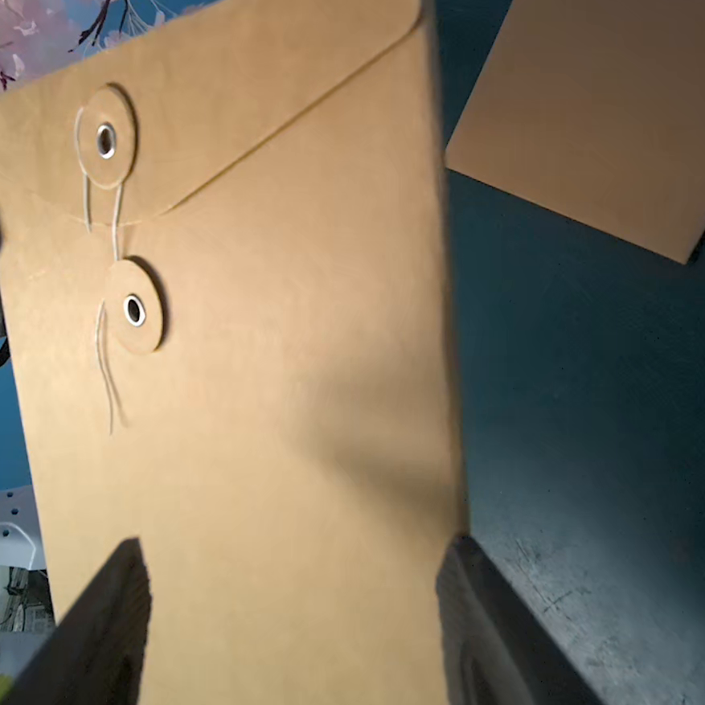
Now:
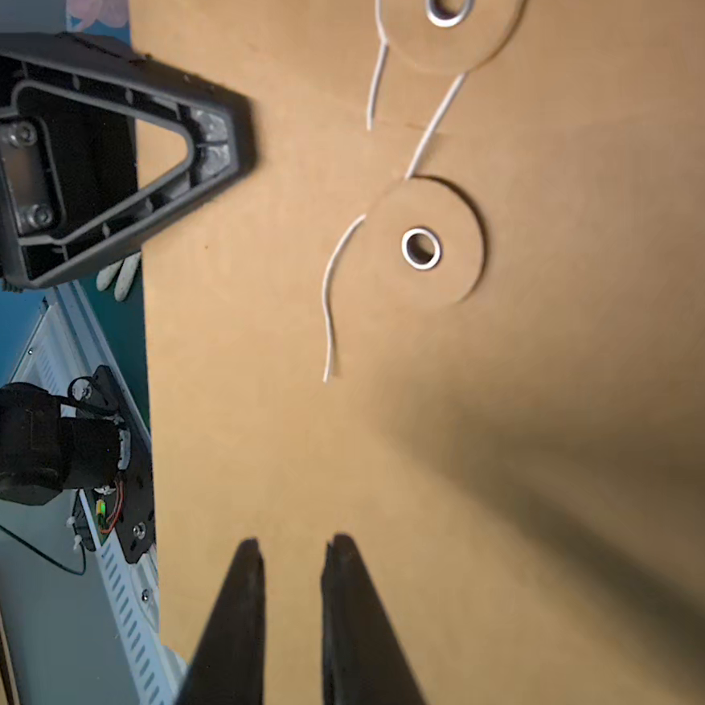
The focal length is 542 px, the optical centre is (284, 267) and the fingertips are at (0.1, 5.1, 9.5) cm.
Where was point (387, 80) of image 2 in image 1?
[92, 198]
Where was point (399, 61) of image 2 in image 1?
[93, 184]
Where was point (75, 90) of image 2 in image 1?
out of view
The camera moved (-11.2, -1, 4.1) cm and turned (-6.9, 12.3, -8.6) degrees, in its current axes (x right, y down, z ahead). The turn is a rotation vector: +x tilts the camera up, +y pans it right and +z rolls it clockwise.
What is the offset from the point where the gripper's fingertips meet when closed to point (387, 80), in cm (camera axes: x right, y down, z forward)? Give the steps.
In image 1: (92, 198)
Lens distortion: small
Corrected for the turn = (92, 198) rotated by (6.9, -12.3, 8.6) degrees = (-39, 77)
Disparity in x = -39 - 387 = -426 px
Pixels from centre = -39 - 284 = -323 px
Depth = (focal length * move right - pixels from centre * move ahead) / disparity = (542 * (-11.2) - (-323) * 4.1) / (-426) = (-6070.4 - (-1324.3)) / (-426) = -4746.1 / (-426) = 11.1 cm
Right of the camera: about 2.1 cm
Down from the camera: about -3.6 cm
From the fingertips = (right, down, depth) - fingertips = (2.1, -3.6, 11.1) - (0.1, 5.1, 9.5) = (2.0, -8.7, 1.6) cm
Between the fingers? no
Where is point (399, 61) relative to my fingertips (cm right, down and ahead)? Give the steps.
In image 1: (93, 184)
Lens distortion: small
Corrected for the turn = (93, 184) rotated by (6.9, -12.3, 8.6) degrees = (-37, 61)
Disparity in x = -37 - 399 = -436 px
Pixels from centre = -37 - 284 = -321 px
Depth = (focal length * move right - pixels from centre * move ahead) / disparity = (542 * (-11.2) - (-321) * 4.1) / (-436) = (-6070.4 - (-1316.1)) / (-436) = -4754.3 / (-436) = 10.9 cm
Right of the camera: about 2.3 cm
Down from the camera: about -3.8 cm
From the fingertips = (right, down, depth) - fingertips = (2.3, -3.8, 10.9) - (0.1, 5.1, 9.5) = (2.2, -8.9, 1.4) cm
Between the fingers? no
